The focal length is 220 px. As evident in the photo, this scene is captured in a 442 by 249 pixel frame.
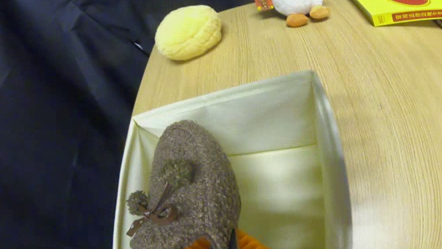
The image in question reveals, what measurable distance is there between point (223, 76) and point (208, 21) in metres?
0.151

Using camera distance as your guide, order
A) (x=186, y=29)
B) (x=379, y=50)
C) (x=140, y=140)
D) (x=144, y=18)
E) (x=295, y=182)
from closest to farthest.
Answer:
(x=140, y=140), (x=295, y=182), (x=379, y=50), (x=186, y=29), (x=144, y=18)

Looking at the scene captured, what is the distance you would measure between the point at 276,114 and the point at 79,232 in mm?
700

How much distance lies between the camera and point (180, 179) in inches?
5.89

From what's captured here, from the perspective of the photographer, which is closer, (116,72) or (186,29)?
(186,29)

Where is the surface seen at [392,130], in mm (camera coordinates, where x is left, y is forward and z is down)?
(-259, 256, 3)

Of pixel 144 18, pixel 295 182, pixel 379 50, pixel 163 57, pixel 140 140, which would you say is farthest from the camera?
pixel 144 18

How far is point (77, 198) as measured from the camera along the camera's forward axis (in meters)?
0.556

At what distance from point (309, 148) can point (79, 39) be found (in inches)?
35.38

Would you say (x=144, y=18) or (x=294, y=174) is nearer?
(x=294, y=174)

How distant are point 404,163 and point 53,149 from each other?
0.861 metres

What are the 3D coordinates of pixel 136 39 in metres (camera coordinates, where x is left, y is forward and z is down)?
(0.370, 0.842, -0.432)

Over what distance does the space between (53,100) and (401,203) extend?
0.948 meters

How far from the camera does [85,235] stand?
51.0 centimetres

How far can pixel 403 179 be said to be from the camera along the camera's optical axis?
0.219m

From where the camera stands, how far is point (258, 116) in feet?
0.698

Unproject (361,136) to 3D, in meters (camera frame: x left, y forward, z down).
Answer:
(-0.207, 0.277, 0.014)

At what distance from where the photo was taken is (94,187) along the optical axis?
63.4cm

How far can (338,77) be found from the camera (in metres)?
0.334

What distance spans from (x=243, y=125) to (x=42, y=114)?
0.676 meters

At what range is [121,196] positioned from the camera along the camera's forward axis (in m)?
0.192

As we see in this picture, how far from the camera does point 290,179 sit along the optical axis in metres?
0.274

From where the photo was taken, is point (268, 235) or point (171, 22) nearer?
point (268, 235)
